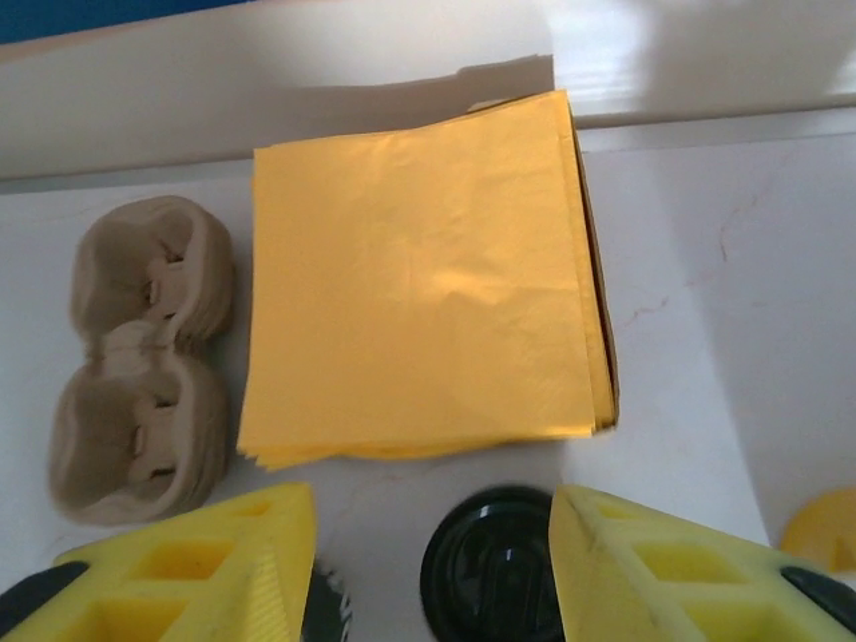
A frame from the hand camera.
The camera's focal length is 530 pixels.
Is the yellow napkin more than 10 inches wide, edge to edge?
Answer: no
What's the range from the camera to the brown cardboard cup carrier? Write numbers in words.
Answer: fourteen inches
How far back from the lens is the yellow napkin? Write numbers in words.
Answer: twelve inches
